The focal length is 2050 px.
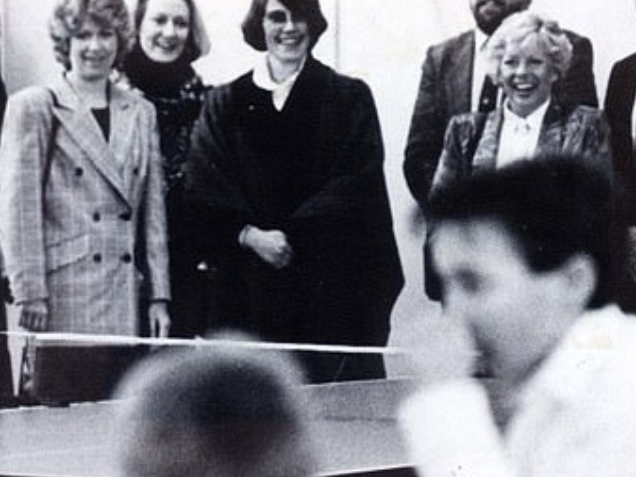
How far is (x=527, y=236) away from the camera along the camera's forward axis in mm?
4364

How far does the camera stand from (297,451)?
4006mm

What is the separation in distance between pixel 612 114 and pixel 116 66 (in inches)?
45.6

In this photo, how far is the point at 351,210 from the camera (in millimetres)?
4646

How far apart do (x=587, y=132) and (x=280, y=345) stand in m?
0.84

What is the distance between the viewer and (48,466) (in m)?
4.45

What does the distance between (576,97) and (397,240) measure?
51 cm

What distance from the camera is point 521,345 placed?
14.3 ft

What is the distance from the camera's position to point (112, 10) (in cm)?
475

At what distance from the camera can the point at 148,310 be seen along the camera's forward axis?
4822mm

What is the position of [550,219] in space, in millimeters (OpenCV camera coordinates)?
(498, -40, 4400)

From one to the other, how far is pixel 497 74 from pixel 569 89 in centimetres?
17

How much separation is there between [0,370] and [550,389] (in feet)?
4.51

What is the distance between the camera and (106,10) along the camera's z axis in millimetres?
4758

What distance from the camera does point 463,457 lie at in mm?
4392

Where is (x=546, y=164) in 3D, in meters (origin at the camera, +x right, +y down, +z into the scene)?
(0.51, -0.16, 4.54)

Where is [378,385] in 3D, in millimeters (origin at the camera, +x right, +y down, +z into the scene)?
(137, 333, 4636)

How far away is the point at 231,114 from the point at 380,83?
355 millimetres
